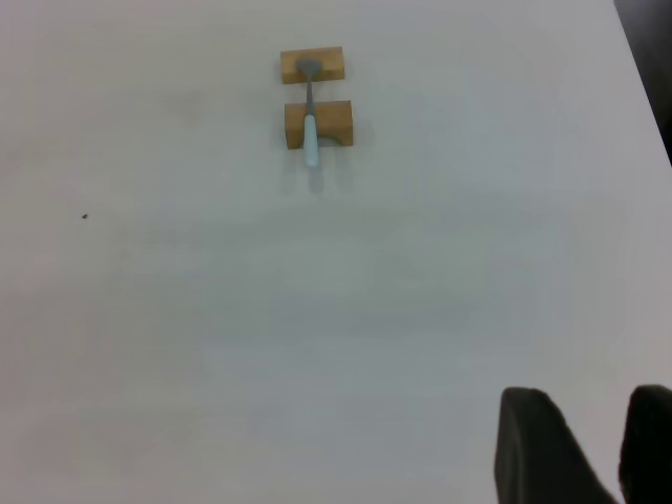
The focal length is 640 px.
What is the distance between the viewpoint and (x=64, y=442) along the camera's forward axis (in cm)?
46.1

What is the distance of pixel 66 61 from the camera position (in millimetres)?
643

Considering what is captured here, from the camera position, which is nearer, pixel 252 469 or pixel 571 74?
pixel 252 469

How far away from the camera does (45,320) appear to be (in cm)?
50.7

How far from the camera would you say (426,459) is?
18.00 inches

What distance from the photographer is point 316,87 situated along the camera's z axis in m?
0.629

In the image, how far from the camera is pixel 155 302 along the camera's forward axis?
0.516 meters

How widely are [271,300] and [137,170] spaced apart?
0.593 ft

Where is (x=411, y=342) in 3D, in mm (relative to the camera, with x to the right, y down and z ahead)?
(63, 67, 500)

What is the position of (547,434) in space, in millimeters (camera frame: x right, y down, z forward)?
(35, 29, 104)

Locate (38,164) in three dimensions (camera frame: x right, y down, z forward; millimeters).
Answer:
(-263, -84, 581)

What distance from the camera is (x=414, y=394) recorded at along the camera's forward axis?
1.575ft

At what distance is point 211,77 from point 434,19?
242 mm

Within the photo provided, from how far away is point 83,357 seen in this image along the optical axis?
49.3 centimetres

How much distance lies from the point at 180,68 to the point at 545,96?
1.181ft

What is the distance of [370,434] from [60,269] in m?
0.285

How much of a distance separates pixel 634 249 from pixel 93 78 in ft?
1.720

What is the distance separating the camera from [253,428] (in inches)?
18.40

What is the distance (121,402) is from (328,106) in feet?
1.002
